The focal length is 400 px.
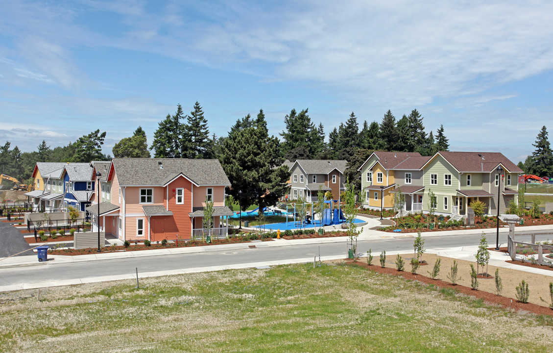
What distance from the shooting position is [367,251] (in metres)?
30.8

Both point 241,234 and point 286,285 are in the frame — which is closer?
point 286,285

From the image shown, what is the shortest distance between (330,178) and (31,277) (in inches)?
2237

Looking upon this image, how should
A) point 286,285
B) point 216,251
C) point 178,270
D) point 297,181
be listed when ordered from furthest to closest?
point 297,181
point 216,251
point 178,270
point 286,285

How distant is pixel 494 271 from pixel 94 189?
43.0m

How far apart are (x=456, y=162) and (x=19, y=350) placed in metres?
52.2

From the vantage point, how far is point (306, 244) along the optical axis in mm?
34656

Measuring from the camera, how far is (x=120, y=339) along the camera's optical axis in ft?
42.4

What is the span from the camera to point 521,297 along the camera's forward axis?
16.4 meters

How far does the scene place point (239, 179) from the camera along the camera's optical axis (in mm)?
48375

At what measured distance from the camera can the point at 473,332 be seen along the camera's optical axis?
42.9 ft

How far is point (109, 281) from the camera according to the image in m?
21.4

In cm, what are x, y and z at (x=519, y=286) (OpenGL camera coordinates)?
(1035, -466, -1720)

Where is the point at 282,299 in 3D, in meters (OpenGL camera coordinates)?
(0.28, -5.38, -17.67)

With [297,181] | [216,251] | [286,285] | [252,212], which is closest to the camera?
[286,285]

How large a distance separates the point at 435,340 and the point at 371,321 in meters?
2.48

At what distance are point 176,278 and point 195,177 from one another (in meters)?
19.0

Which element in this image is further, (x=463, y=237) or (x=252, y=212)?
(x=252, y=212)

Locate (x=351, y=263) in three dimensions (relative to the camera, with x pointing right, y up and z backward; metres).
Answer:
(4.83, -5.53, -25.89)

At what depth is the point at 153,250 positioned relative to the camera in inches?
1222

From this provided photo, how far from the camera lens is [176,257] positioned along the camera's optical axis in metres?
28.6

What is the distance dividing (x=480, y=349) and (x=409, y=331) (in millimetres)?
2160

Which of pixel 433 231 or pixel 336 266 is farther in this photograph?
pixel 433 231
